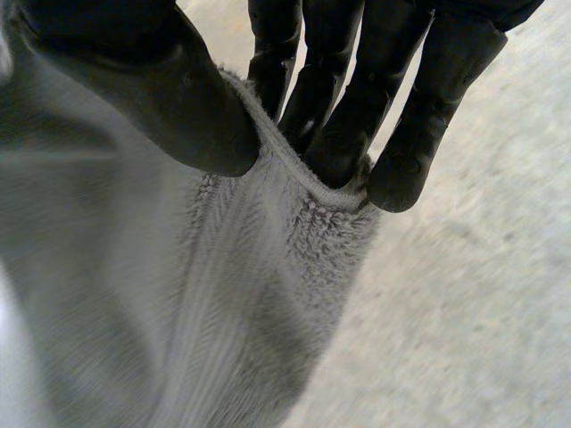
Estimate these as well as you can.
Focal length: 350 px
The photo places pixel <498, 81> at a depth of 61.8 cm.
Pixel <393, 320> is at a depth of 56.0 cm.
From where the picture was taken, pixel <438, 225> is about 58.3 cm away.
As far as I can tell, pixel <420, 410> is 52.1 cm from the camera.
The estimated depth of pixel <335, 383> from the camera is 55.4 cm.
